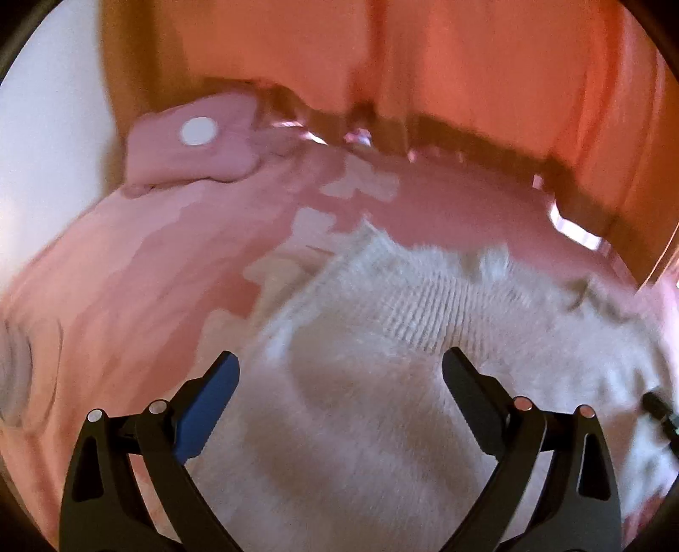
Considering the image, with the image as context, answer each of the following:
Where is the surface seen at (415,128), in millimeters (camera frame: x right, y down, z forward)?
(112, -218, 332)

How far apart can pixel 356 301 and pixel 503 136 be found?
1.113 ft

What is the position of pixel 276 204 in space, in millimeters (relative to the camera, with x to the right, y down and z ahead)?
(-71, -82, 284)

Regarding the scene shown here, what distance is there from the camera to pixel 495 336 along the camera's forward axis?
0.571 feet

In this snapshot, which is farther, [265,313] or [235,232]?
[235,232]

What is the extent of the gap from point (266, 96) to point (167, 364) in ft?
1.16

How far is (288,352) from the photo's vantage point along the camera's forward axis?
0.15m

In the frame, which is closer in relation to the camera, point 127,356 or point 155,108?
point 127,356

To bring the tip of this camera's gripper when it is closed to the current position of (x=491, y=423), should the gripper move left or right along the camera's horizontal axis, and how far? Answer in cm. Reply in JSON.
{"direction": "right", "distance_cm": 5.0}

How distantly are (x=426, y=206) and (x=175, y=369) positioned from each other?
306 mm

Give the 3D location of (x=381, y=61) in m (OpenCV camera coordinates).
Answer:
(0.053, -0.268, 0.244)

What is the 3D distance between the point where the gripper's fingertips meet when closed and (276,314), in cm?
6.7

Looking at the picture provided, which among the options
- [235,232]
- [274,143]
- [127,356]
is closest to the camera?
[127,356]

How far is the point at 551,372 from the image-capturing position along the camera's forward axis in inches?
5.91

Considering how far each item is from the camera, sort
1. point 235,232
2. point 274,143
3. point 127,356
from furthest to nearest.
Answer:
point 274,143
point 235,232
point 127,356

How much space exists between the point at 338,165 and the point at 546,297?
31.0 cm

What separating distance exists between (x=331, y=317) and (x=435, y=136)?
324mm

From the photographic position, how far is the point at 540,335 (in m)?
0.18

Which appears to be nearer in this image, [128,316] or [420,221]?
[128,316]

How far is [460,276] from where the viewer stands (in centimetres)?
21.0

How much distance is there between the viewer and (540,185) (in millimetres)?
332

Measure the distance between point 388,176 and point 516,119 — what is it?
21.8 centimetres

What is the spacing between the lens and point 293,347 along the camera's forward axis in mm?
158

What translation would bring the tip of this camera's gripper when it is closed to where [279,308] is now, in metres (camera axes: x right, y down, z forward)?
(-0.045, -0.011, 0.061)

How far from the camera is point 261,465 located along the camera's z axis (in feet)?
0.34

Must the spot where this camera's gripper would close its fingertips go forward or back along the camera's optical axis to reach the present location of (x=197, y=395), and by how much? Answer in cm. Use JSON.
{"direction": "back", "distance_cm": 5.8}

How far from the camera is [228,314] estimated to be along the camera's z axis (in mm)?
192
